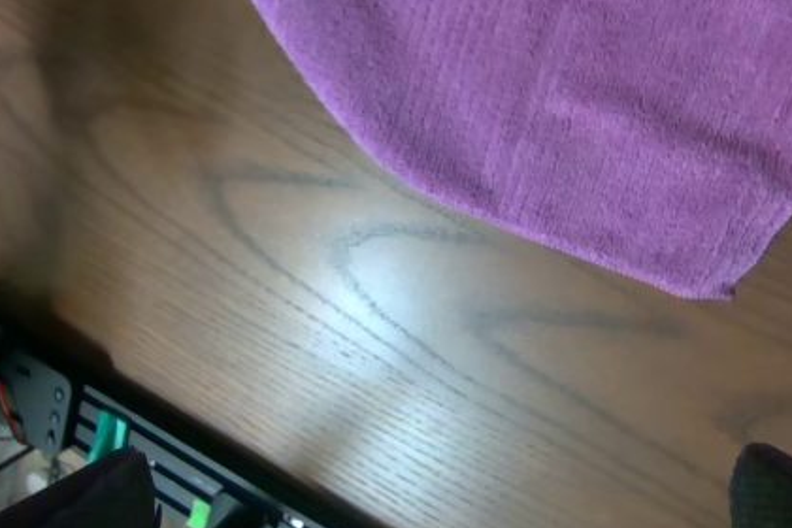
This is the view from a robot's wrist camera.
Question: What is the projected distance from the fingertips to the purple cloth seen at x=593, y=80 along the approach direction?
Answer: It's 24.3 centimetres.

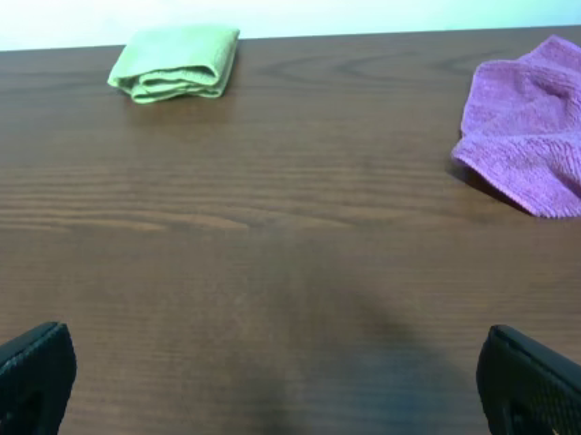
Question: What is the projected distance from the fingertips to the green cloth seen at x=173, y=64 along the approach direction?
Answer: It's 39.1 centimetres.

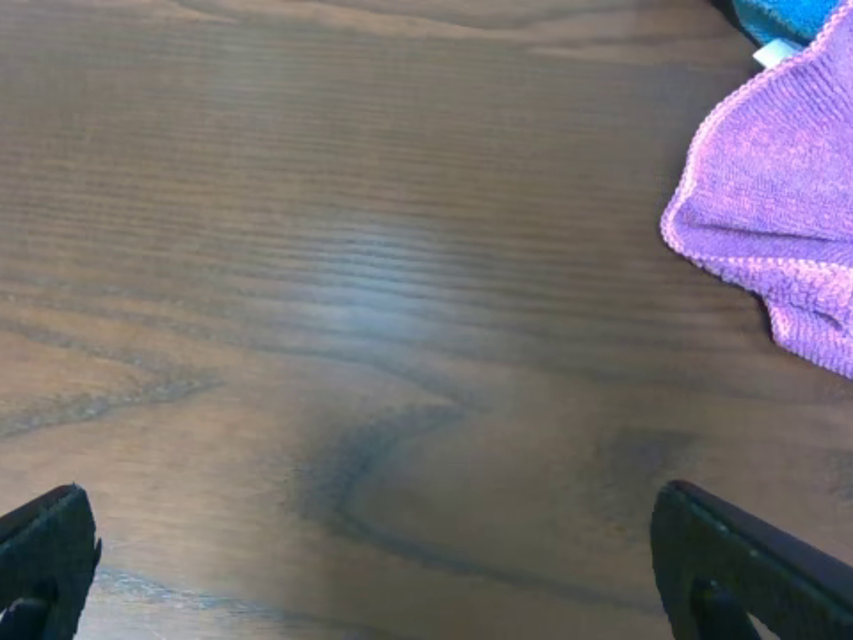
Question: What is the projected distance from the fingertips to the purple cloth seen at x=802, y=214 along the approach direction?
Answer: It's 12.9 centimetres.

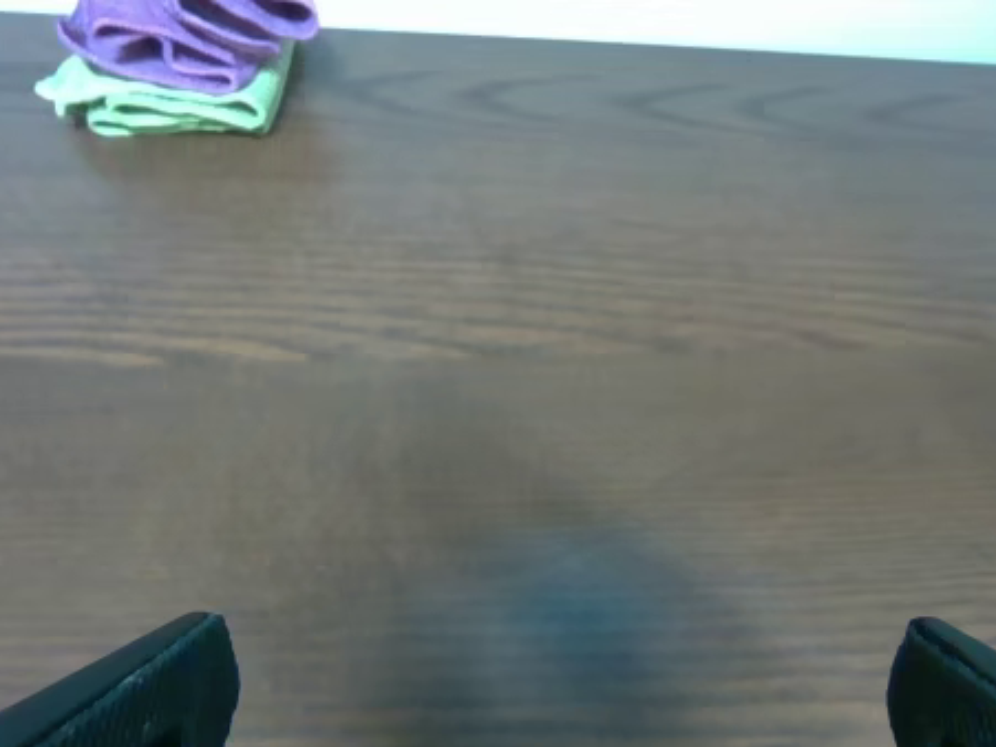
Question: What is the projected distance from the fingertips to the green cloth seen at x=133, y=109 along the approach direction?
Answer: It's 37.3 centimetres.

